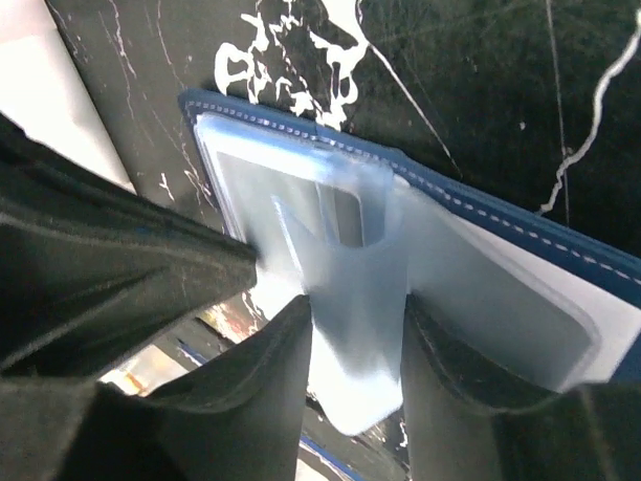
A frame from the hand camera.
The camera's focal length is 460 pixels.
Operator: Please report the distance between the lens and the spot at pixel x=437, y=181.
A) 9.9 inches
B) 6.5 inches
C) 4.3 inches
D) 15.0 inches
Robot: C)
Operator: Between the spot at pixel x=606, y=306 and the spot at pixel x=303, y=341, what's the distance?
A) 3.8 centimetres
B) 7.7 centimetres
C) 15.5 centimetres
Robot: B)
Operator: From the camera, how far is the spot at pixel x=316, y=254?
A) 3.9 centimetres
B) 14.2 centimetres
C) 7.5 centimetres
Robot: B)
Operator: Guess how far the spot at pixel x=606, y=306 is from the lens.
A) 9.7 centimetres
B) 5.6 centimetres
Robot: A)
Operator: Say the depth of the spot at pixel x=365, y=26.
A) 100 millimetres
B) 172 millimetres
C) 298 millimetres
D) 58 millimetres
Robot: A)
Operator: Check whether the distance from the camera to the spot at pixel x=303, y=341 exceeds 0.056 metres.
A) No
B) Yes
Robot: B)
